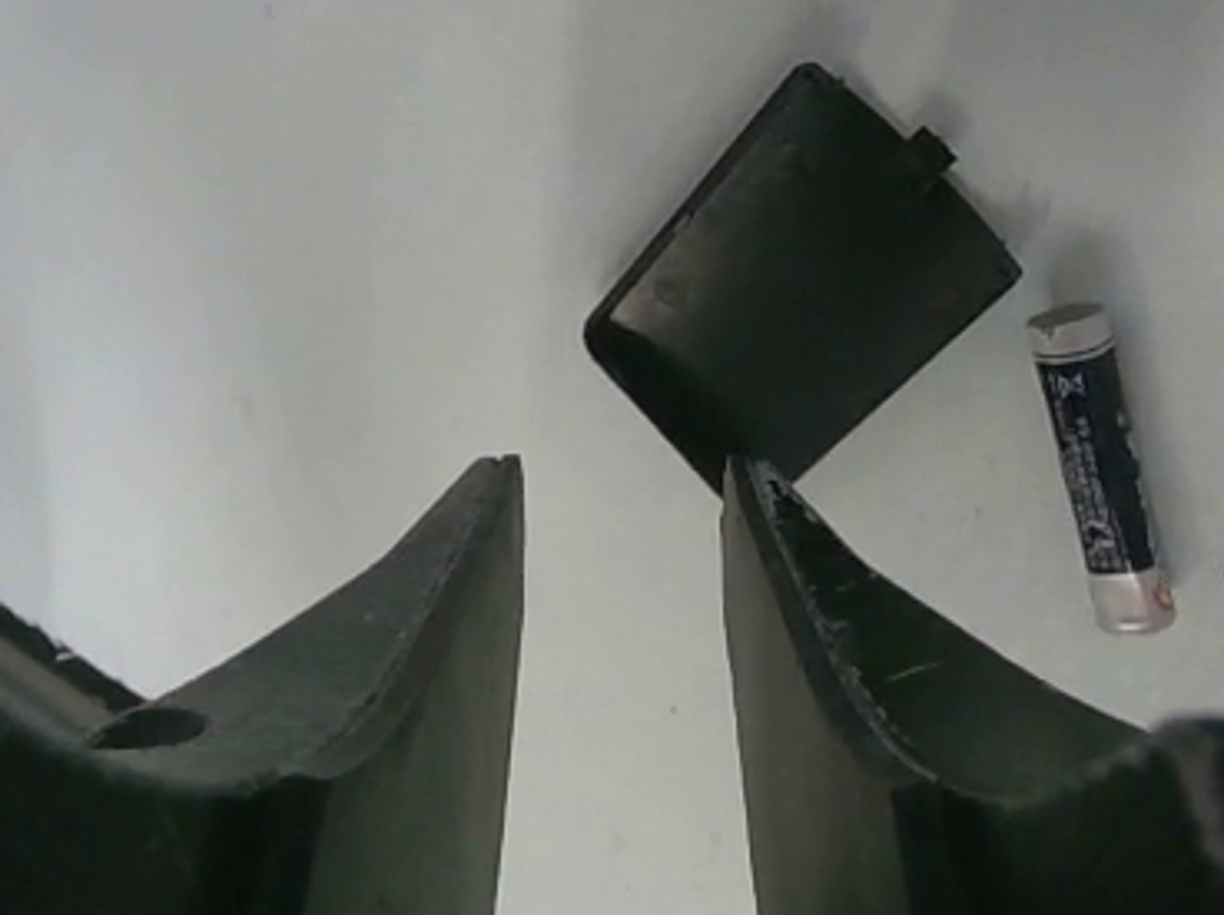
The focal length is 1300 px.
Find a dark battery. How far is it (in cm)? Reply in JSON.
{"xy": [1102, 469], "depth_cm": 16.0}
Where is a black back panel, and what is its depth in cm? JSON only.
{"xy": [801, 286], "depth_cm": 17.9}
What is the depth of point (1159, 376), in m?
0.161
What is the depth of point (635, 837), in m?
0.238
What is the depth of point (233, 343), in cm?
24.9
